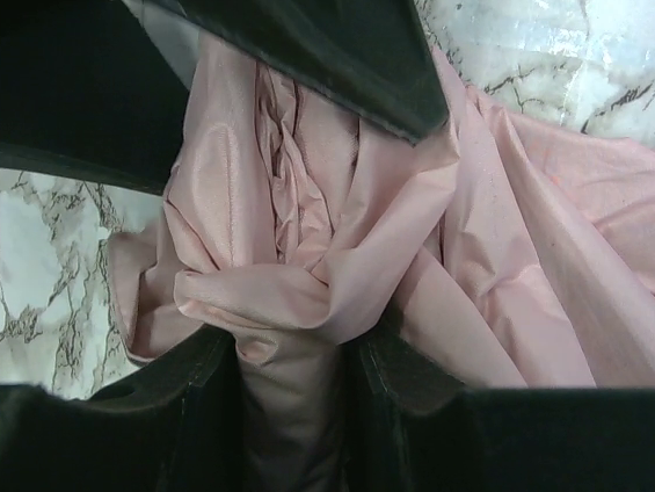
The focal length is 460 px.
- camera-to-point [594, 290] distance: 12 centimeters
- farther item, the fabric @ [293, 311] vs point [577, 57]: point [577, 57]
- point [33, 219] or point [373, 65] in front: point [373, 65]
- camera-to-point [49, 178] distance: 19 centimeters
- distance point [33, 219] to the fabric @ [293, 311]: 17 centimeters
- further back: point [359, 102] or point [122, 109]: point [122, 109]
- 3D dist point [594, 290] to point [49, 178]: 21 centimeters
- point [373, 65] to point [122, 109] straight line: 9 centimeters
